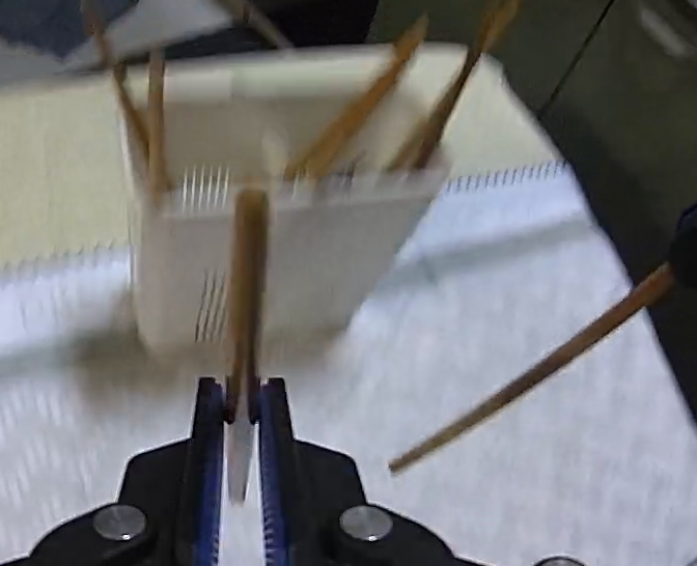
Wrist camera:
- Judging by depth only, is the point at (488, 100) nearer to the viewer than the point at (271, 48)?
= Yes
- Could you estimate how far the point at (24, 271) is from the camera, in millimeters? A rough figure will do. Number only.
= 366
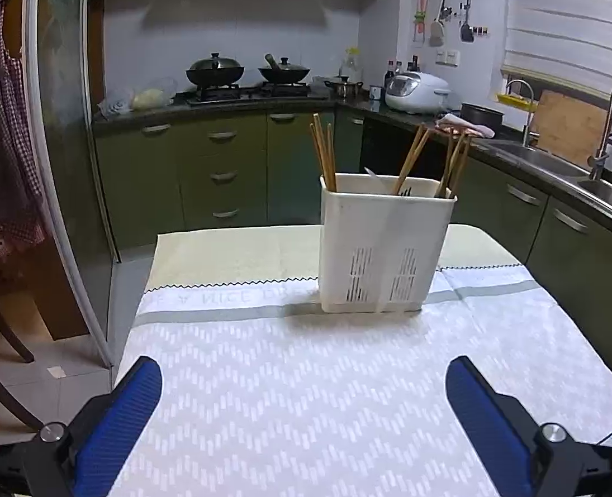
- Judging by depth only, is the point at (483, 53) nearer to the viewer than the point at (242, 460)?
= No
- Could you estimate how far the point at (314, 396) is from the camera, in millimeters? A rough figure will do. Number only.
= 312
